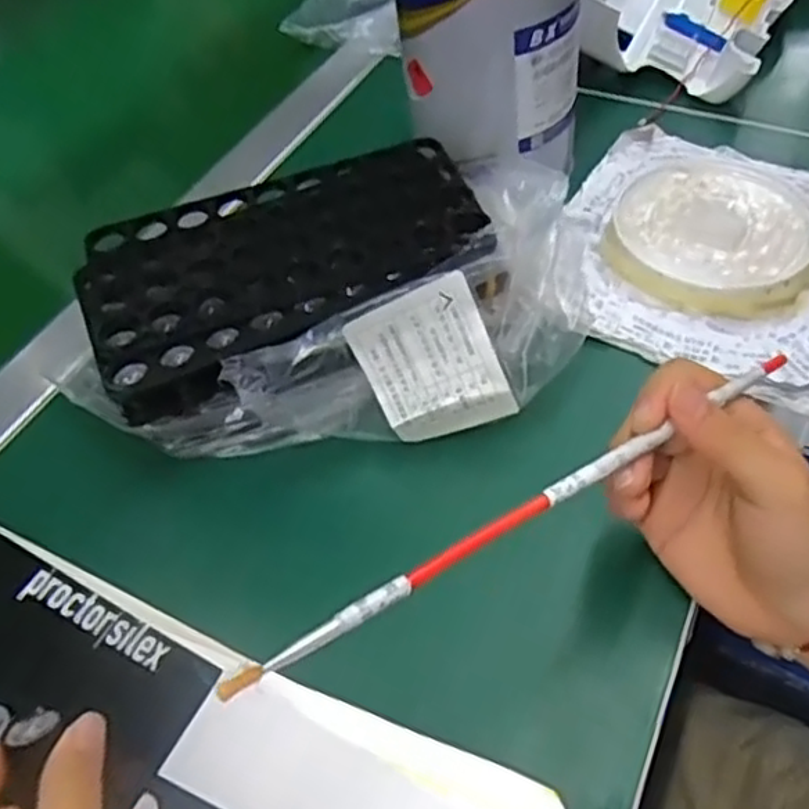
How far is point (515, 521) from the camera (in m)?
0.287
